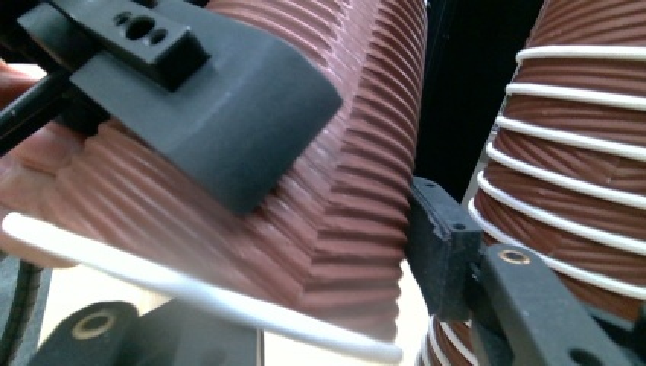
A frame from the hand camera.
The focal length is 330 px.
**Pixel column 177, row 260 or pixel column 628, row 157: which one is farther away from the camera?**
pixel column 628, row 157

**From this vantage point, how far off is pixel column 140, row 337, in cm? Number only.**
6.5

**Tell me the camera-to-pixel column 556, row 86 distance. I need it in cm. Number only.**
12.5

